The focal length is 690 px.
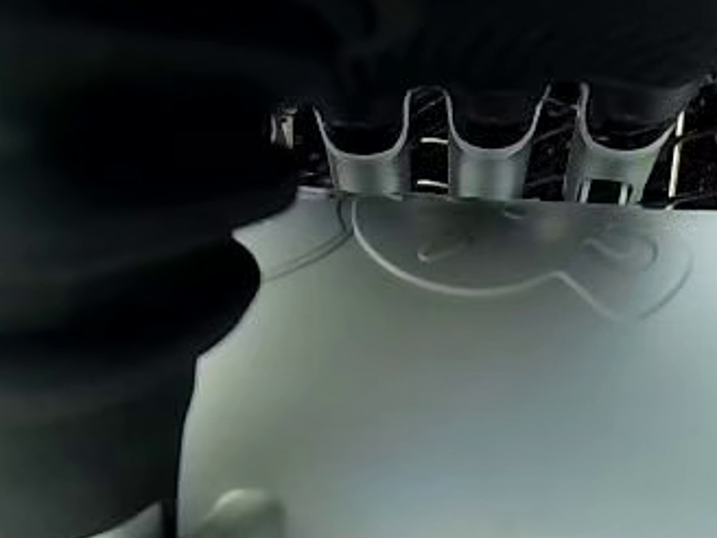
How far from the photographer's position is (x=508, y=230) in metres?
0.114

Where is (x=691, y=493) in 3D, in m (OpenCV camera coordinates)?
(0.046, 0.031, 0.088)

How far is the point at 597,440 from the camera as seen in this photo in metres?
0.094

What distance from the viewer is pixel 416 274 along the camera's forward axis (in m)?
0.111

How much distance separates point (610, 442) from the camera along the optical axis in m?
0.094

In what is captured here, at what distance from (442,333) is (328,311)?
1.8cm

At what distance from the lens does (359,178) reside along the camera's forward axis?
12.5 cm

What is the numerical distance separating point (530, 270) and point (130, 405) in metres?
0.068

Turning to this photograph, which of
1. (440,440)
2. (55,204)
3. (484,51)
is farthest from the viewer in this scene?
(440,440)

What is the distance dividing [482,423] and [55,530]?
5.7 cm

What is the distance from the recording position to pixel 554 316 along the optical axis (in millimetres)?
105

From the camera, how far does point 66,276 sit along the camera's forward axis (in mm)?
56

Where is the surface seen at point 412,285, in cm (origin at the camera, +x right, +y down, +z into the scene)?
(0.9, 0.3, 11.0)

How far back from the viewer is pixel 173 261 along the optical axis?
63 mm

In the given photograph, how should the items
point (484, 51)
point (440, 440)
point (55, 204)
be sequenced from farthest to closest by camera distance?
point (440, 440) > point (484, 51) > point (55, 204)

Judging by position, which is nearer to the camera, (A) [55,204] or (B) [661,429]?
(A) [55,204]

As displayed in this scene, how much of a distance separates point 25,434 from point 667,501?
0.078 meters

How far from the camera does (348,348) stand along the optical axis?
0.107m

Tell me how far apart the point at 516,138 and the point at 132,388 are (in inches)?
3.05

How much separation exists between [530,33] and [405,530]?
0.064m

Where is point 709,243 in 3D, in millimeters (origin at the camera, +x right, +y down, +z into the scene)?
(56, -4, 108)

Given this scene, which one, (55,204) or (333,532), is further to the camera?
(333,532)
